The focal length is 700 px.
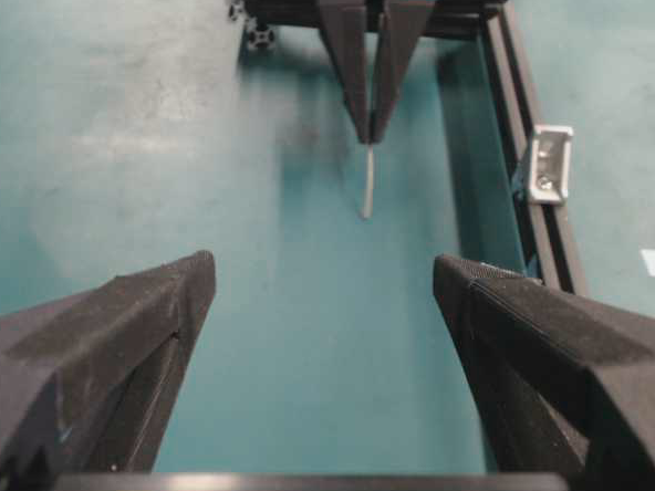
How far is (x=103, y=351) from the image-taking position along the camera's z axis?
0.321 feet

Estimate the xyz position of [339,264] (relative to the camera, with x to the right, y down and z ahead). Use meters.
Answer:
(0.006, 0.010, 0.364)

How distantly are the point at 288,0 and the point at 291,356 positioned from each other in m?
0.24

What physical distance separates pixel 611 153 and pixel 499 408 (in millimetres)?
346

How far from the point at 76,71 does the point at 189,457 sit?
275mm

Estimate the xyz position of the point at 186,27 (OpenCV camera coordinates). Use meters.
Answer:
(-0.099, -0.153, 0.489)

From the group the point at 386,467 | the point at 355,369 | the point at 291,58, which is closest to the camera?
the point at 386,467

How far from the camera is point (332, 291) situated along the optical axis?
1.158ft

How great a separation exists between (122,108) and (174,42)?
2.97 inches

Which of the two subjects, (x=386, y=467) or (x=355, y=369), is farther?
(x=355, y=369)

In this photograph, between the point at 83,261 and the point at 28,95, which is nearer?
the point at 83,261

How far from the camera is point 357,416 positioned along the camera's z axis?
31.1 centimetres

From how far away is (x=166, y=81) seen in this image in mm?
449

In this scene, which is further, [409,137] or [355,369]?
[409,137]

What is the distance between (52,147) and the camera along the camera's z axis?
404 millimetres

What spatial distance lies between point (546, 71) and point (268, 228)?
0.784 feet

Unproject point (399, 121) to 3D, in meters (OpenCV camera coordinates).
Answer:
(0.045, -0.078, 0.440)

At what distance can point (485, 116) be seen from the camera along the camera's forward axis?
1.469 feet

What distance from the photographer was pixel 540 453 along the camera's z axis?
12.6cm

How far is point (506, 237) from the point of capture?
0.38m

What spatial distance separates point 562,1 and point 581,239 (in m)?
0.25

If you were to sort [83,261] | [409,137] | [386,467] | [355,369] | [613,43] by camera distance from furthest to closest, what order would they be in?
[613,43] → [409,137] → [83,261] → [355,369] → [386,467]

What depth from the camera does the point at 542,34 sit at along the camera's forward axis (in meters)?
0.51
